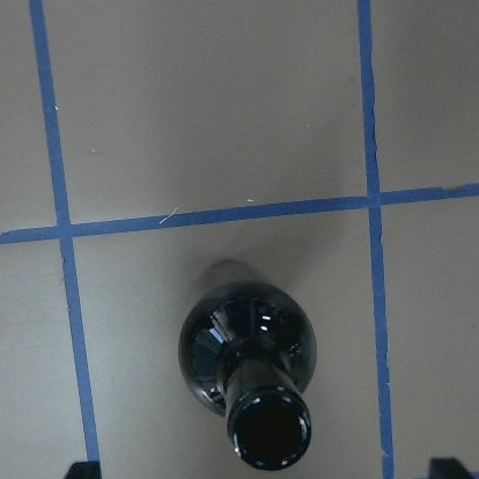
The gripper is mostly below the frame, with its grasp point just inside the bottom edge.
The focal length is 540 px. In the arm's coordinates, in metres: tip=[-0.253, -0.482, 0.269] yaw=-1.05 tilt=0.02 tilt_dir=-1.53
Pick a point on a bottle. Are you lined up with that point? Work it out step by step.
Bottle: pixel (248, 346)
Going straight down, the gripper lands at: (255, 442)
Gap right in the picture: about 0.003 m
Gap up in the picture: about 0.017 m
Picture right, in the arm's axes = (cos(yaw), sin(yaw)) = (cos(-1.05), sin(-1.05)) = (0.498, -0.867)
Picture up, in the arm's axes = (-sin(yaw), cos(yaw)) = (0.867, 0.498)
Move = gap right * picture right + gap up * picture up = 0.003 * (0.498, -0.867) + 0.017 * (0.867, 0.498) = (0.016, 0.006) m
Target = tip + move = (-0.253, -0.482) + (0.016, 0.006) = (-0.237, -0.476) m
Length of the move = sqrt(0.016^2 + 0.006^2) = 0.017 m
Lined up (within 0.02 m)? 0.017 < 0.02, so yes
